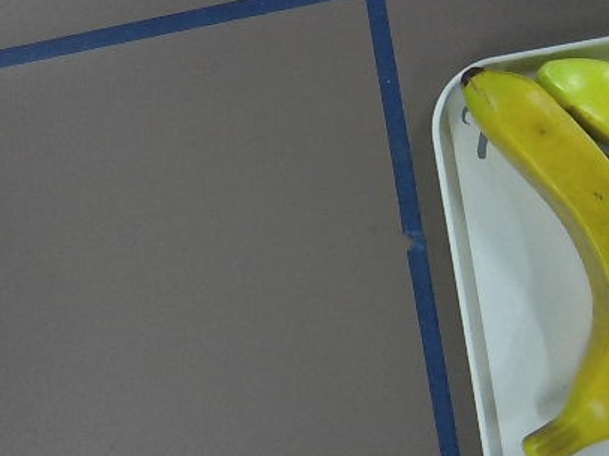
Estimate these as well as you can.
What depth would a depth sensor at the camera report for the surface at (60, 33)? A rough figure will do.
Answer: 37 cm
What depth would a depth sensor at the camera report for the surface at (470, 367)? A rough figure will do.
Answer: 37 cm
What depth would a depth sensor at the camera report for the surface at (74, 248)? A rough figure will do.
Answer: 38 cm
